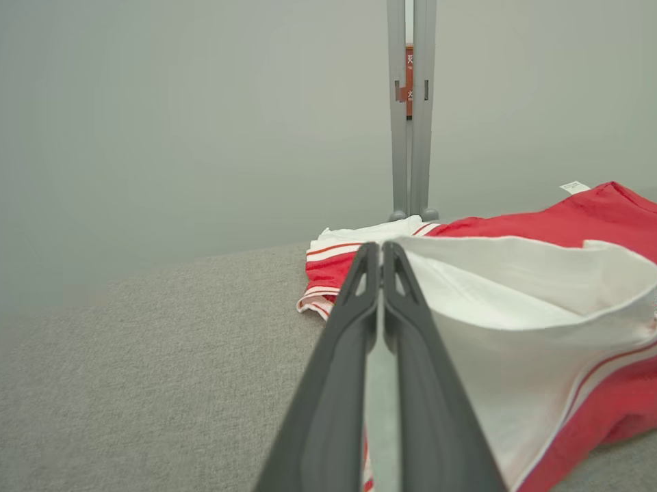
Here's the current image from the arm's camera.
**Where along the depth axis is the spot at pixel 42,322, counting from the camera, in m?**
0.344 m.

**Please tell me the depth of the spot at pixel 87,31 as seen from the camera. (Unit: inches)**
20.6 in.

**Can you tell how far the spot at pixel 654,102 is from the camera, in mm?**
630 mm.

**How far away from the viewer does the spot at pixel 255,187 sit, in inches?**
26.3 in.

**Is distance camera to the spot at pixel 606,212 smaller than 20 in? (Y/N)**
Y.

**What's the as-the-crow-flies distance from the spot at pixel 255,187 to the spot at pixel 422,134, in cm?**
34.3 cm.

